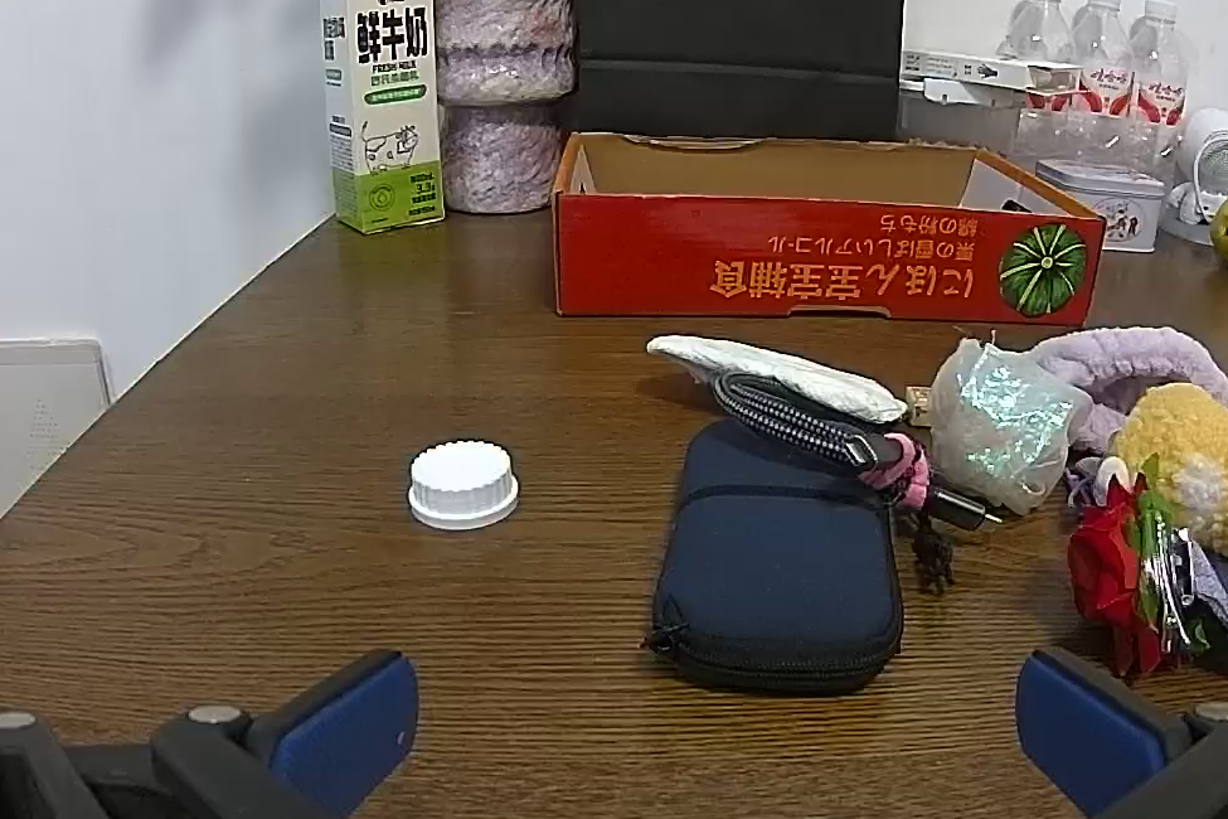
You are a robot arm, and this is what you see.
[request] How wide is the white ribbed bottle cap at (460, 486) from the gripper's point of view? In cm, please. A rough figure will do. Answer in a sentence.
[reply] Measured across, the white ribbed bottle cap at (460, 486) comes to 4 cm.
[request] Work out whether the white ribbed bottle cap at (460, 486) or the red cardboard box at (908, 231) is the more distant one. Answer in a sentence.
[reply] Between the white ribbed bottle cap at (460, 486) and the red cardboard box at (908, 231), the greater distance from the camera belongs to the red cardboard box.
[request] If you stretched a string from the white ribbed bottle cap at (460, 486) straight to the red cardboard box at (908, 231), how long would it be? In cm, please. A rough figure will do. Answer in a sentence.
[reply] The red cardboard box at (908, 231) lies at a distance from the white ribbed bottle cap at (460, 486) of about 31 cm.
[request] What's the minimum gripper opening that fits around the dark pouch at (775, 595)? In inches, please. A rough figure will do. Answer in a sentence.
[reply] Width-wise, the dark pouch at (775, 595) comes in at 3 in.
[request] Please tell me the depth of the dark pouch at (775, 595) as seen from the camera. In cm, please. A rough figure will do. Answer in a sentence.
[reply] Along the camera's viewing axis, the dark pouch at (775, 595) is 26 cm out.
